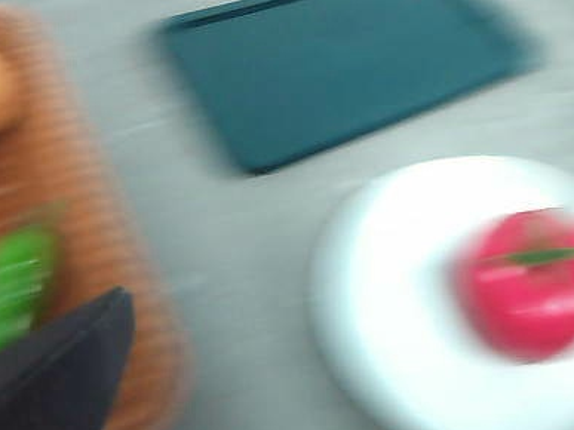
Question: What is the forward (approach-axis) distance from the jaw tips to the plate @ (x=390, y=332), in cm?
Answer: Measured along the approach axis, the fingertips are short of the plate by 20.2 cm.

Question: How far must the end effector travel sideways and vertically to aim directly at the plate, in cm?
Answer: In its own frame, the gripper should go toward the plate by 0.2 cm right and 15.5 cm down.

